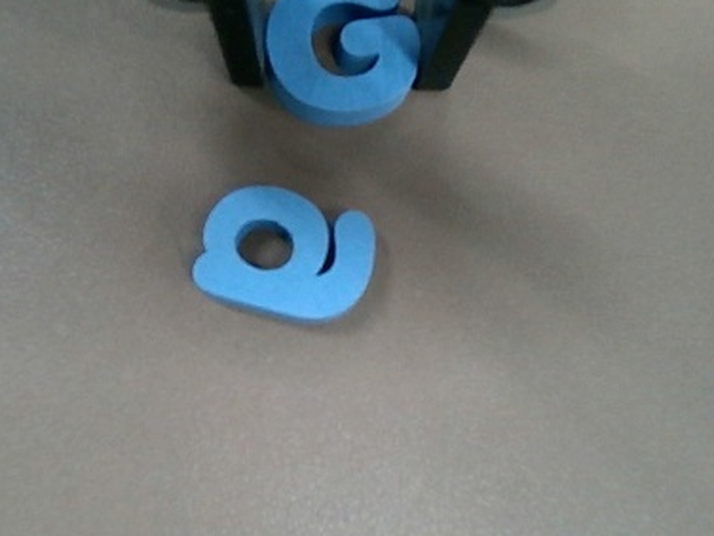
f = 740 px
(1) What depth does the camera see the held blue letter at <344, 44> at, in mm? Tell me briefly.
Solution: 154mm or so.
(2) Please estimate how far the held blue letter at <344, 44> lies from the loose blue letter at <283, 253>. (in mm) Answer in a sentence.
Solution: They're about 45mm apart.
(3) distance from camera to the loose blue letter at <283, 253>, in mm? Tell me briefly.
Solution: 149mm.
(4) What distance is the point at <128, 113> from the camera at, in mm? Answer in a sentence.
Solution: It's about 152mm away.
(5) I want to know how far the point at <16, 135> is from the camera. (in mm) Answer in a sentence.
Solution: Its depth is about 148mm.
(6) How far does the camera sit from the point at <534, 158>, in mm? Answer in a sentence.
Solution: It's about 159mm away.
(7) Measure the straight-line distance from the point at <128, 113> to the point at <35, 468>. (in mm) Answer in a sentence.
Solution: I'd say 74mm.
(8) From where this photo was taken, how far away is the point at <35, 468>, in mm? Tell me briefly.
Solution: Maybe 136mm.
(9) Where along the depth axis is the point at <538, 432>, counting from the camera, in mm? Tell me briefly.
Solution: Around 148mm.
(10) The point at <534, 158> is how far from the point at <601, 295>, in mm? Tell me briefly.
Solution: ~31mm
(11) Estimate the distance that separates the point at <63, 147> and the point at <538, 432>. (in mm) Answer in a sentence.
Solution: My estimate is 112mm.
